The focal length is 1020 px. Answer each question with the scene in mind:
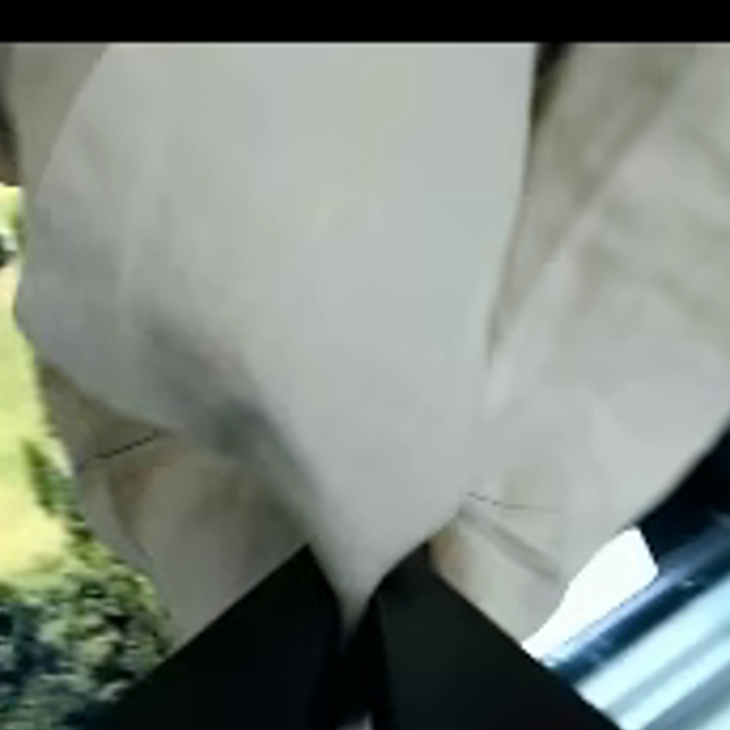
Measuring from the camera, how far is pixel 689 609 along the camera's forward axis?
0.40 m

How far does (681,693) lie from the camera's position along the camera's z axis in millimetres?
399

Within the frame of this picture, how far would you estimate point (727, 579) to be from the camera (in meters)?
0.41

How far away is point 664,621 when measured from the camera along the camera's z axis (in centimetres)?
39.4

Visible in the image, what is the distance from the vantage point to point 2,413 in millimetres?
315
